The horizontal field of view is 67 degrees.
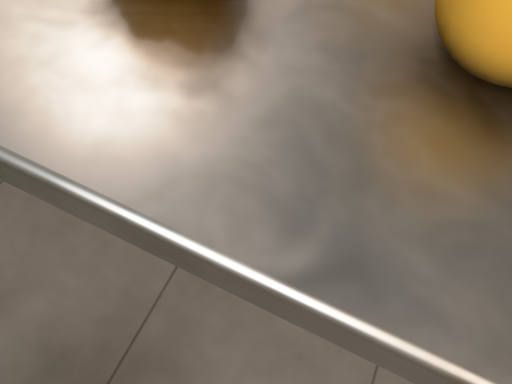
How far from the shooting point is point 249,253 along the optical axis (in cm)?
20.3

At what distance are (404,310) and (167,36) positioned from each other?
0.757 feet

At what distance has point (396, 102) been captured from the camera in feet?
0.862

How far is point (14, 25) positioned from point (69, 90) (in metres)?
0.073

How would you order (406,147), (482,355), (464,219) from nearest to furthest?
(482,355) → (464,219) → (406,147)

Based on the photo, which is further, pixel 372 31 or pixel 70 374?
pixel 70 374

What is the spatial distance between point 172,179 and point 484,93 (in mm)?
224

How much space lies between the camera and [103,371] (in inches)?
34.64

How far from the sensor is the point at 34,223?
3.374 feet

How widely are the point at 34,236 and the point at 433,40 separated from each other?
1035 mm

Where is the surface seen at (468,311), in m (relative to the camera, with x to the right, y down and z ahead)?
(0.109, 0.061, 0.199)

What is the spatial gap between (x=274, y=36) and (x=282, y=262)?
17.0cm

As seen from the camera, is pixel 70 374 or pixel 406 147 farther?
pixel 70 374

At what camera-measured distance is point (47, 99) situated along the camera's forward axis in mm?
238

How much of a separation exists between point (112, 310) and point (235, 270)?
0.852 metres

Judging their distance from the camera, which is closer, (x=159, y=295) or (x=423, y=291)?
(x=423, y=291)

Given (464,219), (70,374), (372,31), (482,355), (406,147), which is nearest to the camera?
(482,355)

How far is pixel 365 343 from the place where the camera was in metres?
0.197

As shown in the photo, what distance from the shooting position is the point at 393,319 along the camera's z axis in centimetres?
19.4

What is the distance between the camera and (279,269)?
7.90 inches

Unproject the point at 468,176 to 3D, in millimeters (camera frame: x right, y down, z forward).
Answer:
(131, -10, 239)

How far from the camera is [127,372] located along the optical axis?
883mm

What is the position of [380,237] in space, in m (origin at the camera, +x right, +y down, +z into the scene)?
(0.069, 0.025, 0.214)
